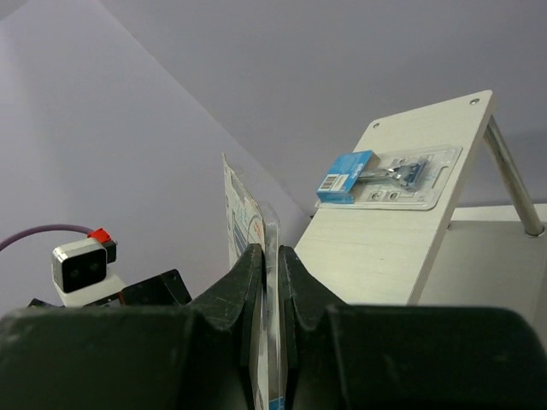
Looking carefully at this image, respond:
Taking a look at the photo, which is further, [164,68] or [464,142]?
[164,68]

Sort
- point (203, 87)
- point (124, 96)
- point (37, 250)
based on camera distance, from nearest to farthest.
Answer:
point (37, 250) → point (124, 96) → point (203, 87)

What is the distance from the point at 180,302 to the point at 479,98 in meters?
0.453

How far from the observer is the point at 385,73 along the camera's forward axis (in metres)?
0.612

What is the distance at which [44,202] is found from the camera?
738 millimetres

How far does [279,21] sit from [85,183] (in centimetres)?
56.1

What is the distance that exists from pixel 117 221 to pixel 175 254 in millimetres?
172

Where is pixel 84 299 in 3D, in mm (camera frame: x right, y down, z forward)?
(-178, 91, 317)

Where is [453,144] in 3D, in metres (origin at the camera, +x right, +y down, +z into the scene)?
(0.225, -0.073, 0.413)

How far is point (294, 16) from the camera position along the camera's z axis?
24.06 inches

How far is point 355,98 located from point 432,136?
27.5 cm

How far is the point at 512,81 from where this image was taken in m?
0.514

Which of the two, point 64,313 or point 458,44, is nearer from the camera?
point 64,313

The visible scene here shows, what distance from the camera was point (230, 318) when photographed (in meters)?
0.068

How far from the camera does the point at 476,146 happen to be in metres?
0.404

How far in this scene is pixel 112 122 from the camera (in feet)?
2.716

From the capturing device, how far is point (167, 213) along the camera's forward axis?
896mm

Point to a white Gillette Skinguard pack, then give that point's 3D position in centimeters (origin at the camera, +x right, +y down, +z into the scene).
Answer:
[244,214], at (-1.4, 0.6, 17.2)
